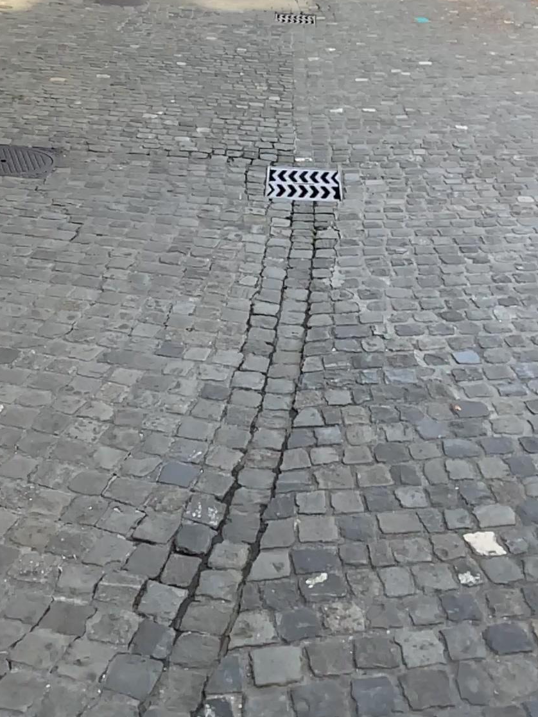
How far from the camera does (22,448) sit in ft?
9.20

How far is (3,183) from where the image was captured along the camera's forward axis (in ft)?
15.4

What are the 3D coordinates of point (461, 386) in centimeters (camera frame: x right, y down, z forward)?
(60, 9, 318)

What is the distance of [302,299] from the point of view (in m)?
3.75

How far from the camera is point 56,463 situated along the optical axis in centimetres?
275

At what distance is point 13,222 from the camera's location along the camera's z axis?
4.26 meters

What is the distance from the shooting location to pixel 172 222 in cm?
436

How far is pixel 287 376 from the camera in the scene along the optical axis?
3251 millimetres

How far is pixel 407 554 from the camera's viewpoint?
245 centimetres

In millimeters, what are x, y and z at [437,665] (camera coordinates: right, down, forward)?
(344, 623, 2133)

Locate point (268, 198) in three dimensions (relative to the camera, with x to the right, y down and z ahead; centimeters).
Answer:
(0, -74, 470)

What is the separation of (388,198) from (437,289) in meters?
1.03

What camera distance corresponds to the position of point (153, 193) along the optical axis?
15.3 feet
